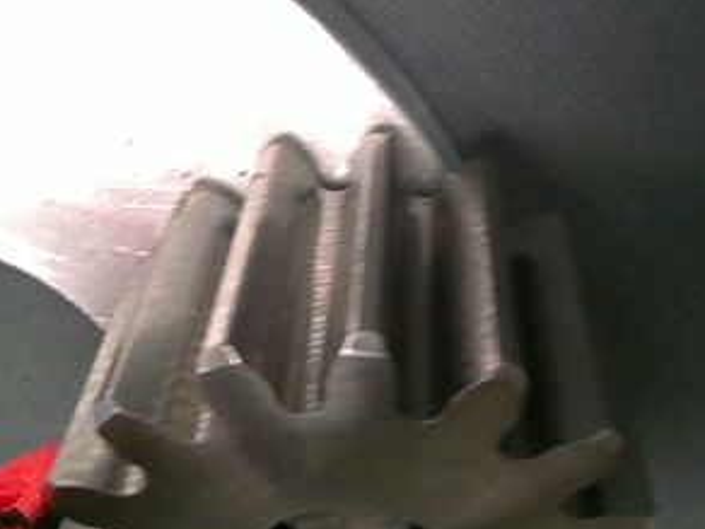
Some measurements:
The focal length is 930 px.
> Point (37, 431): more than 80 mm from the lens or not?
Yes
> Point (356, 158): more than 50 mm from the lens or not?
Yes
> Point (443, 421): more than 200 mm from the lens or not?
No
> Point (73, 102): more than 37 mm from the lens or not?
Yes
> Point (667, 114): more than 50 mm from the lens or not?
Yes
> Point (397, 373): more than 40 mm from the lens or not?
Yes
